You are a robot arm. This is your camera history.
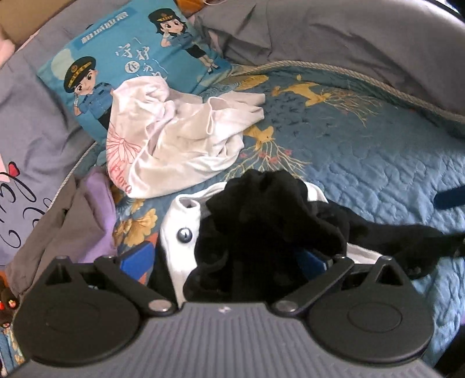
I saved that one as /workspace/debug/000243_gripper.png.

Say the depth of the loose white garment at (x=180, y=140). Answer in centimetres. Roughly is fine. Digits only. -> 30
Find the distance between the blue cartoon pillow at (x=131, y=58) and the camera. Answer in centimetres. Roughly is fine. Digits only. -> 40
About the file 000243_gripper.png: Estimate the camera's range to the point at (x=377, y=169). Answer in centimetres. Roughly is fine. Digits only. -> 20
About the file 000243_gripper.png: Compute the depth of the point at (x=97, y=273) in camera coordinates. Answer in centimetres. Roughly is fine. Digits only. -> 8
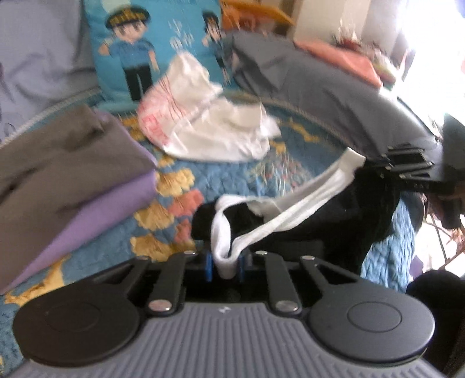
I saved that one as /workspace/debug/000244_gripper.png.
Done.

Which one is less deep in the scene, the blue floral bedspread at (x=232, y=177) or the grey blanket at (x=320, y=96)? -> blue floral bedspread
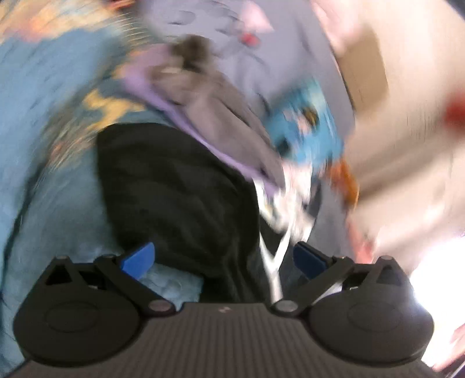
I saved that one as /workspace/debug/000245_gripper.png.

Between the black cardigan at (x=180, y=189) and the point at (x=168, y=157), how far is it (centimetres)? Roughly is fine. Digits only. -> 4
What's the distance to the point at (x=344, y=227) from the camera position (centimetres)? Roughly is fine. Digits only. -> 82
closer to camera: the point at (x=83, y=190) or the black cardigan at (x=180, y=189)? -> point at (x=83, y=190)
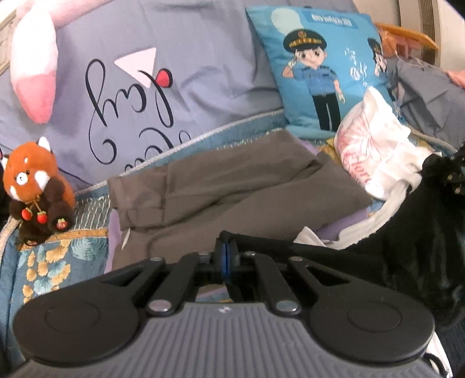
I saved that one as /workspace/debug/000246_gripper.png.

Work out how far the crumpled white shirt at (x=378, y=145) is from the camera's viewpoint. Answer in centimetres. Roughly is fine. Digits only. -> 29
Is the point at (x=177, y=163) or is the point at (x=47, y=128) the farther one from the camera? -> point at (x=47, y=128)
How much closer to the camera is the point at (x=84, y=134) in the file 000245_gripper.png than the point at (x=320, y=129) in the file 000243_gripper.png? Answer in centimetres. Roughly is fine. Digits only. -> 5
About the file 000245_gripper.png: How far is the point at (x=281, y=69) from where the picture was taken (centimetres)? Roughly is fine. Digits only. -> 63
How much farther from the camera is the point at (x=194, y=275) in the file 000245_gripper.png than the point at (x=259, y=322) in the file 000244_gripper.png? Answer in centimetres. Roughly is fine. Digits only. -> 17
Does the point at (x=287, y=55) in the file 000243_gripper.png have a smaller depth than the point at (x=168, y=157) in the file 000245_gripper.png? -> Nope
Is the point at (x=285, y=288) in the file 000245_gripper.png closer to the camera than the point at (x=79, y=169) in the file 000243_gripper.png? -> Yep
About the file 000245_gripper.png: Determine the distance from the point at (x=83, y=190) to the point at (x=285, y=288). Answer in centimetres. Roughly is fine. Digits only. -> 37
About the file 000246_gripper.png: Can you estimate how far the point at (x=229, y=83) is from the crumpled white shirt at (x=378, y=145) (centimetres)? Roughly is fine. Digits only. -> 36
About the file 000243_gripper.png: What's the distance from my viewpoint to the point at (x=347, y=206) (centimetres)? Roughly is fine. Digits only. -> 20
